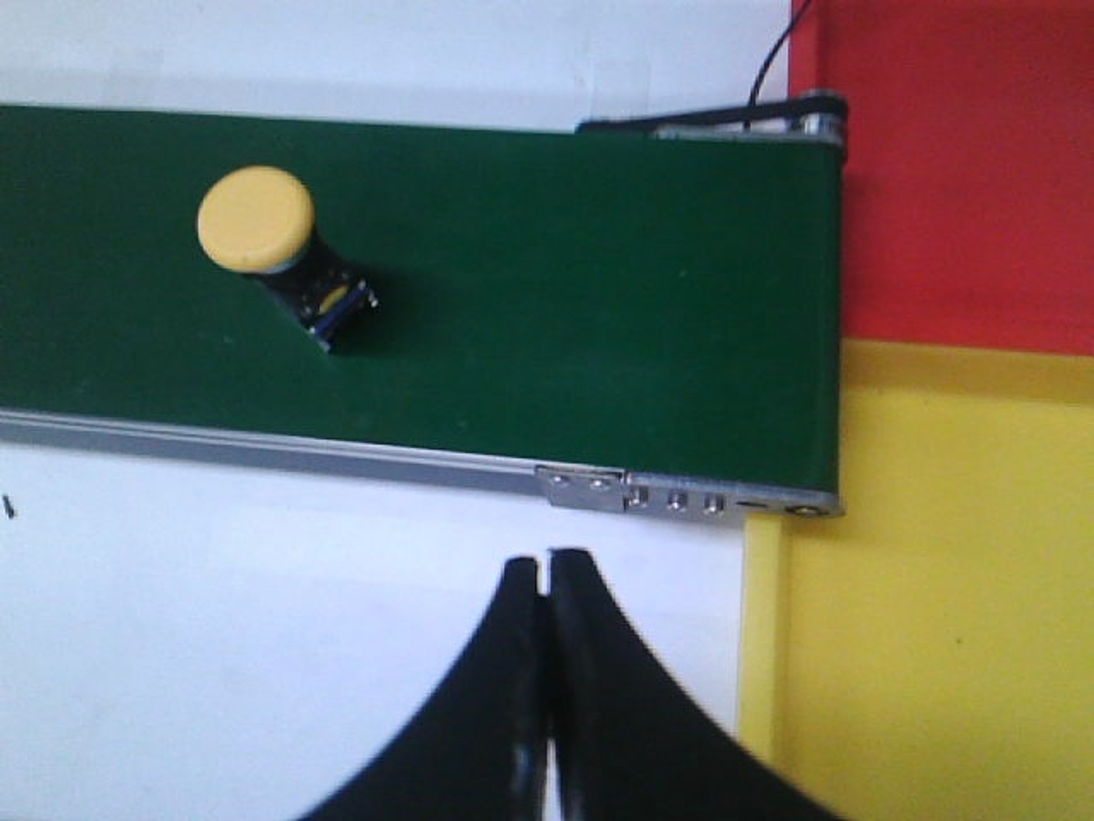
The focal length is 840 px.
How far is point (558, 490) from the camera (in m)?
0.340
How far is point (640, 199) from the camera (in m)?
0.349
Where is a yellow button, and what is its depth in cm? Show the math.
Pixel: (257, 218)
Edge pixels: (197, 219), (313, 219)
Span in the image = 313 - 197 = 116 px
Physical span ≈ 3.6 cm
Distance from the camera = focal length · physical span / span in the image = 840 · 3.6 / 116 = 26.1 cm
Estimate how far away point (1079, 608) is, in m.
0.346
